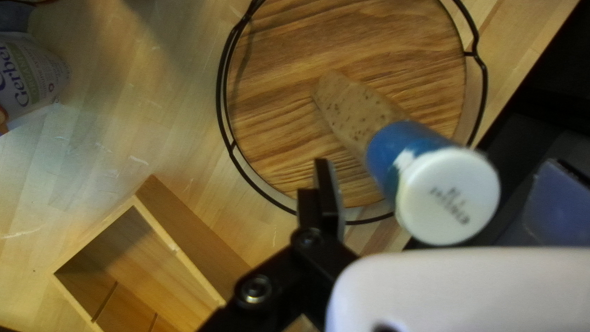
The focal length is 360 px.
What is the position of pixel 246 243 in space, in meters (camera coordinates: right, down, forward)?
(-0.056, 0.089, 0.414)

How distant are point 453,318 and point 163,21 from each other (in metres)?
0.34

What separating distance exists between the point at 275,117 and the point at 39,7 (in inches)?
9.15

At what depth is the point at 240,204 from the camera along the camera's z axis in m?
0.40

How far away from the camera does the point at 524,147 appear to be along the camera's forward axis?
0.54 m

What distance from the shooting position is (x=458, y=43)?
0.33 meters

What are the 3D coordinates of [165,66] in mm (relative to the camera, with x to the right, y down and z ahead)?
(-125, -96, 343)

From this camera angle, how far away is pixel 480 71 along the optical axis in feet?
1.21

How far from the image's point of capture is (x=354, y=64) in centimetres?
33.1

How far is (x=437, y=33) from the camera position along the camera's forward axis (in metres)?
0.33

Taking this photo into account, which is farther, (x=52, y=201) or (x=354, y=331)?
(x=52, y=201)

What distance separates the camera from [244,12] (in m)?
0.33

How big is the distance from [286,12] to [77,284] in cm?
33.6

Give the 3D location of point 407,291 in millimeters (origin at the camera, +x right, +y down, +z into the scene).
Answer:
(25, 28, 81)

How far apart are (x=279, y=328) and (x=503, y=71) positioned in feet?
1.24

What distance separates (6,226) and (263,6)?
35.9 centimetres

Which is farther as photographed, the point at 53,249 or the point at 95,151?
the point at 53,249

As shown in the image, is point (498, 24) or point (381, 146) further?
point (498, 24)

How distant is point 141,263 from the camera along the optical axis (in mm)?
402

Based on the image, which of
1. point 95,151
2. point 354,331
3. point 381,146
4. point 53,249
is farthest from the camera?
point 53,249

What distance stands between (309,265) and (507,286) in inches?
1.98

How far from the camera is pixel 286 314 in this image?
102 mm

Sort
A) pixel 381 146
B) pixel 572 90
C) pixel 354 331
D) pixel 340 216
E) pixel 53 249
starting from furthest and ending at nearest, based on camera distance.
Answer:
1. pixel 572 90
2. pixel 53 249
3. pixel 381 146
4. pixel 340 216
5. pixel 354 331
